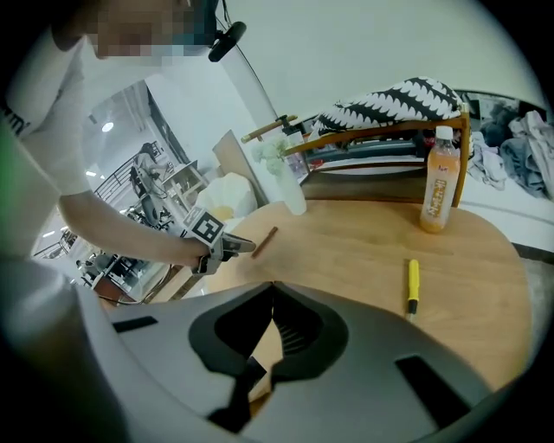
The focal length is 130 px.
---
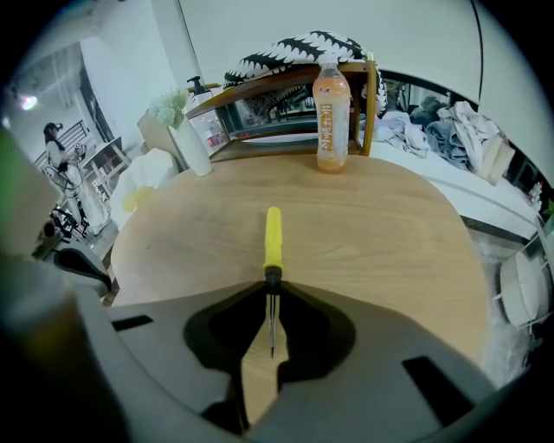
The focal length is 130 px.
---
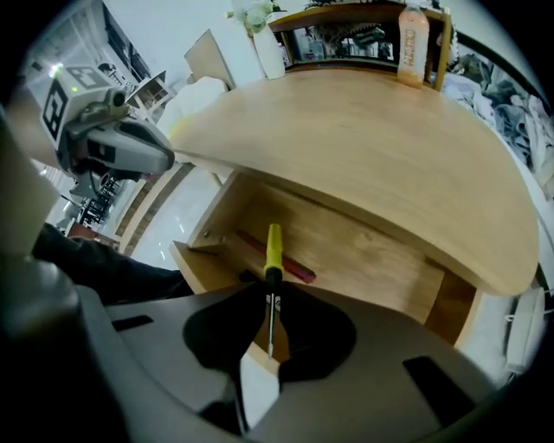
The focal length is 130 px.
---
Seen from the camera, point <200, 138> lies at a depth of 221 mm.
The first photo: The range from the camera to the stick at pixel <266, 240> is 460 mm.
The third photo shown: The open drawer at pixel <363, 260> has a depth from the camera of 151 mm.
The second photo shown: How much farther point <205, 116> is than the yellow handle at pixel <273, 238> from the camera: 572 mm.
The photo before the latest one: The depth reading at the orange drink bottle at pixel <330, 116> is 179 mm.
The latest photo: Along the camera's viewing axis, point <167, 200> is 1050 mm out.
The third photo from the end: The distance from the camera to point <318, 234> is 375 mm.
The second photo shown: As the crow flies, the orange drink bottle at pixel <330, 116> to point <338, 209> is 160 mm.
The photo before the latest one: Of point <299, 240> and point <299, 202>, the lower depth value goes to point <299, 240>.
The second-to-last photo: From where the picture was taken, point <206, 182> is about 374 mm away.
